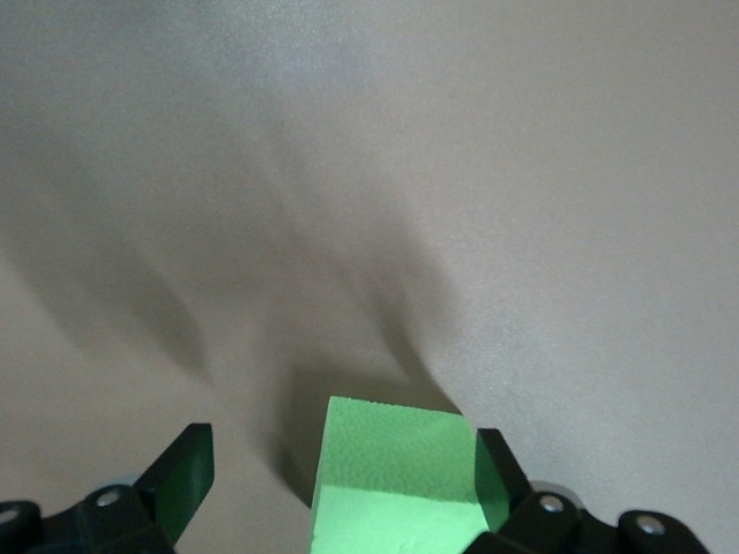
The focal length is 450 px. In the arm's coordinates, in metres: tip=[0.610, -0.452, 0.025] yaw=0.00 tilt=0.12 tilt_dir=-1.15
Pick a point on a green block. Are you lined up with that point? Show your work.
Green block: pixel (393, 473)
Where the gripper would land: (345, 451)
Gap right in the image ≈ 0.016 m
Gap up in the image ≈ -0.001 m
Image right, in the arm's axes = (cos(yaw), sin(yaw)) = (cos(0.00), sin(0.00)) = (1.000, 0.000)
Image up, in the arm's axes = (-sin(yaw), cos(yaw)) = (0.000, 1.000)
Move = gap right * image right + gap up * image up = 0.016 * (1.000, 0.000) + (-0.001) * (0.000, 1.000) = (0.016, -0.001) m
Target = tip + move = (0.610, -0.452) + (0.016, -0.001) = (0.626, -0.453) m
Length of the move = sqrt(0.016^2 + (-0.001)^2) = 0.016 m
Lined up (within 0.02 m)? 0.016 < 0.02, so yes
